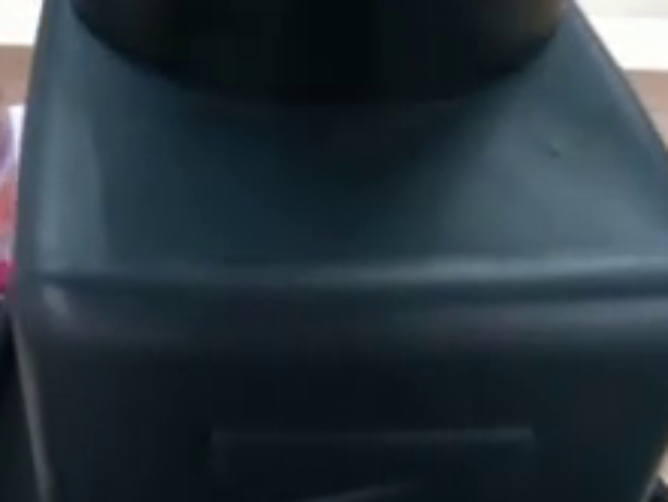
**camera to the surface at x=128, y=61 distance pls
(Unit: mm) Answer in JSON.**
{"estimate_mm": 61}

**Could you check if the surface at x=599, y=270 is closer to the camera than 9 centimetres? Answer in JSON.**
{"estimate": true}

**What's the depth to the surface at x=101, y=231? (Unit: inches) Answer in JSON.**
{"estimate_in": 2.0}

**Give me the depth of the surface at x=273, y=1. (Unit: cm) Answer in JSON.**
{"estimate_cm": 5.5}

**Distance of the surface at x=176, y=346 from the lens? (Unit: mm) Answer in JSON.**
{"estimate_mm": 48}

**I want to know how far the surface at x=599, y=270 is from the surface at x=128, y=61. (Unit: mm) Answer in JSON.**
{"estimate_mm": 30}

